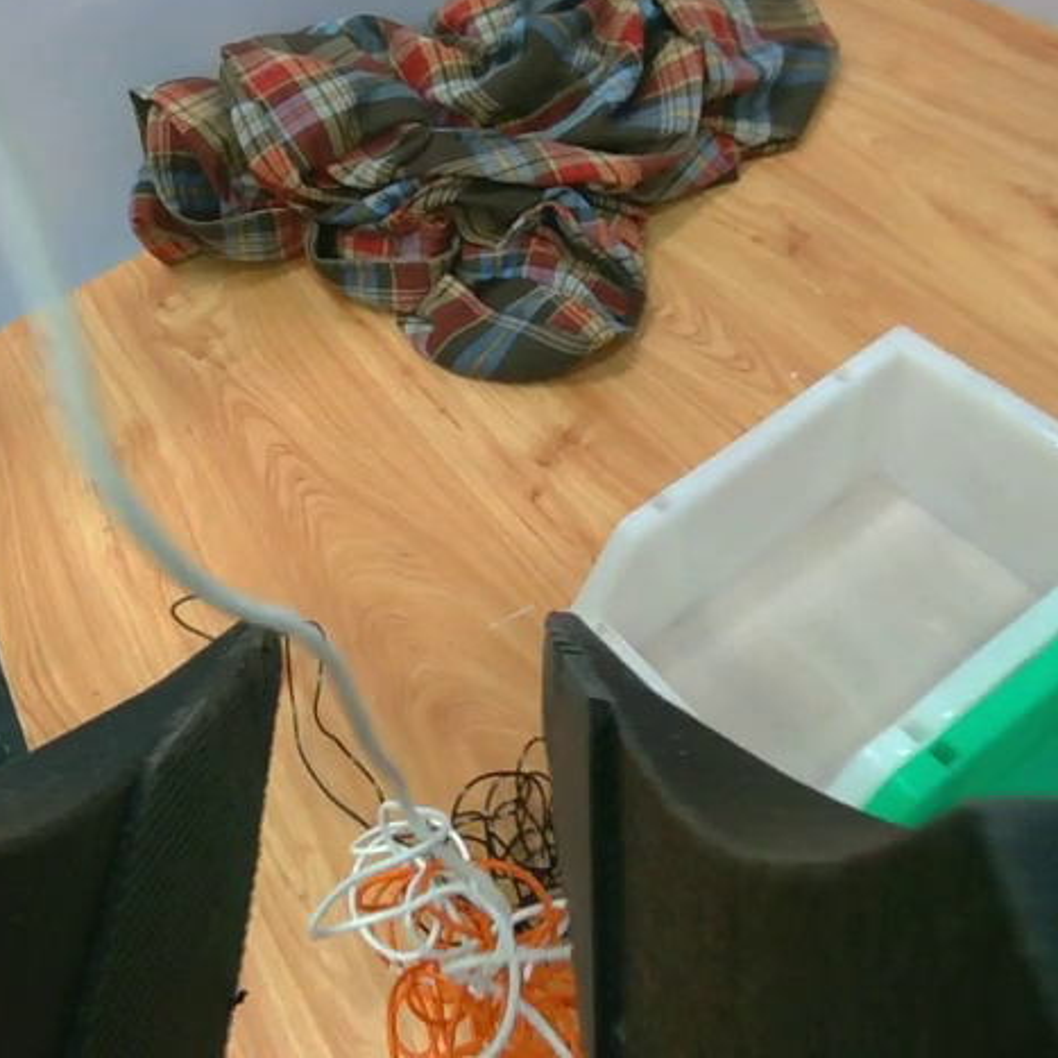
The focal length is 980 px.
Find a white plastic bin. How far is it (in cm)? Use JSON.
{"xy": [839, 581], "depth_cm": 40.2}
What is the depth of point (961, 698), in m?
0.286
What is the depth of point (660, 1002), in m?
0.069
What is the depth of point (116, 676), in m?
0.450
